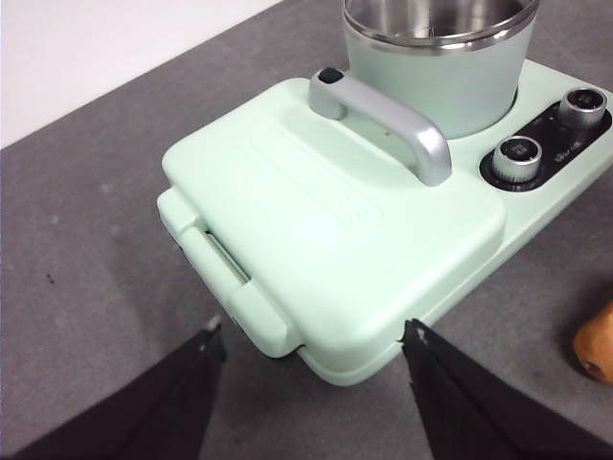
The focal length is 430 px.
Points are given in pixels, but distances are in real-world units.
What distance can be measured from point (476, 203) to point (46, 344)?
377mm

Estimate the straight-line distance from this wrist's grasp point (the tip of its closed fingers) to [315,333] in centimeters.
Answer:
14.0

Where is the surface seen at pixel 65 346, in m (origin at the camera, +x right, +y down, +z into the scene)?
(-0.217, 0.101, 0.382)

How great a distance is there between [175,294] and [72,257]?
0.443 feet

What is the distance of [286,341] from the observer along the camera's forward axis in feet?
0.89

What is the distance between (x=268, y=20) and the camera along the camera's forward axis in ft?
2.31

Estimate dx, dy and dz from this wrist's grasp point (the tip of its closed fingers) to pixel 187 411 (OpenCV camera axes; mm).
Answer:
(-29, 10, -27)

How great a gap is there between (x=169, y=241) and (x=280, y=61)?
0.33 meters

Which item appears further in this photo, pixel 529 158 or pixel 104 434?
pixel 529 158

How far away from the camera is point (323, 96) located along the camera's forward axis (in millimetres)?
356

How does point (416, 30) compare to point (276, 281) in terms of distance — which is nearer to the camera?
point (276, 281)

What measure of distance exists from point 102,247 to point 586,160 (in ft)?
1.48

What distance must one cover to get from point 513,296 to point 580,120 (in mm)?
154

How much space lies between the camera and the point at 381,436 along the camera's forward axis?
11.75 inches

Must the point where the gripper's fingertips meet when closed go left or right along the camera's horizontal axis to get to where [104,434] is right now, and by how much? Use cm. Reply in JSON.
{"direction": "left", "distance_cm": 3.5}

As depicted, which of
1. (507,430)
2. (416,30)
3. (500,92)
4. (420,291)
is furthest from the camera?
(416,30)

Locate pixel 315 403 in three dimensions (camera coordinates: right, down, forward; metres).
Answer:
(0.001, 0.127, 0.319)

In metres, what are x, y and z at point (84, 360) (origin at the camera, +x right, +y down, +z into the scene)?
(-0.194, 0.110, 0.370)

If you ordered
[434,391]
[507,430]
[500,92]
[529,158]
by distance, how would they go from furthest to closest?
[500,92] > [529,158] > [434,391] > [507,430]

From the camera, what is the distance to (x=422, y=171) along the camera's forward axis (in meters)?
0.30

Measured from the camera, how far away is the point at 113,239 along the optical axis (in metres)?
0.46

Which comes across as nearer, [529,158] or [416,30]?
[529,158]

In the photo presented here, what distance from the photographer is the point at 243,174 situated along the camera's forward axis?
0.35 m

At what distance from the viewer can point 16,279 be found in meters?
0.44

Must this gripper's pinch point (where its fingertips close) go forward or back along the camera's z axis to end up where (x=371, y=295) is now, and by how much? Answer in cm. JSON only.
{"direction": "forward", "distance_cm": 14.2}

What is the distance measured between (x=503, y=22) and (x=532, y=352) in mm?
239

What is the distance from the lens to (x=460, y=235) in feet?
0.92
